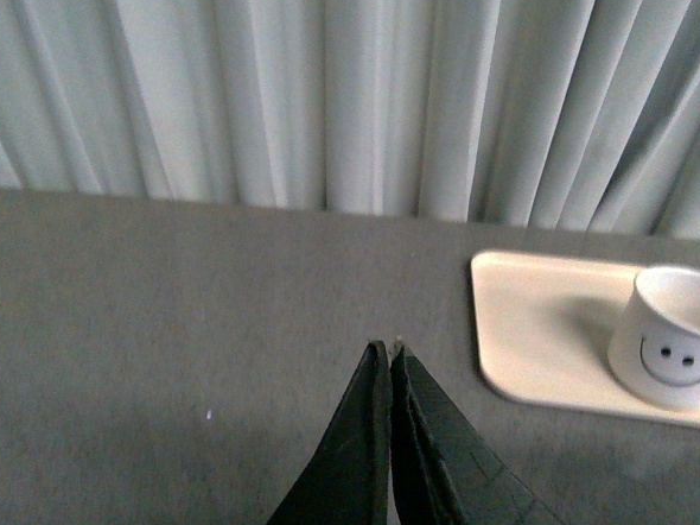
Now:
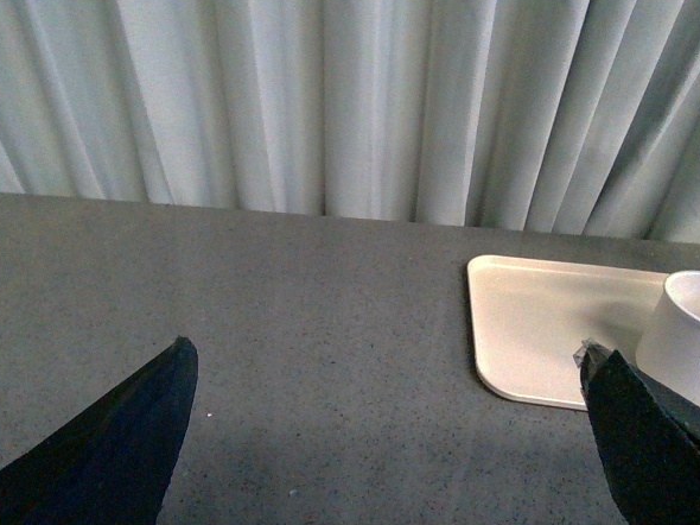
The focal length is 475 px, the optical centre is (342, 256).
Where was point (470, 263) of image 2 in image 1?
[474, 259]
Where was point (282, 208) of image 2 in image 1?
[283, 201]
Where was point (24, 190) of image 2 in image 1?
[21, 185]
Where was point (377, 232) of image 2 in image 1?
[379, 228]
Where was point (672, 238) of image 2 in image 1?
[679, 233]
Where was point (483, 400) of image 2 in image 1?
[487, 400]
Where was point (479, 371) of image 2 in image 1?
[483, 369]
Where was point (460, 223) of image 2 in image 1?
[464, 217]
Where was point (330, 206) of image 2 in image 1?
[331, 198]
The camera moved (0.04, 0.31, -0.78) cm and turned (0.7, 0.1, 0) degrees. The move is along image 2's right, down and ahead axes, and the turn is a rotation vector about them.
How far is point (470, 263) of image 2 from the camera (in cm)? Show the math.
In image 1: (474, 259)
Lens distortion: small
With the camera's turn undone = (474, 259) rotated by (-0.7, -0.1, 0) degrees = (473, 265)
Parallax in x = 473 - 470 = 3 px, too small to triangulate
Depth by eye ≈ 56.8 cm
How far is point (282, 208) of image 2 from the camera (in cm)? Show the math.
In image 1: (283, 201)
Lens distortion: small
With the camera's turn undone = (283, 201) rotated by (-0.7, -0.1, 0) degrees = (282, 207)
Parallax in y = 207 - 208 = -1 px, too small to triangulate
Depth by eye ≈ 68.9 cm
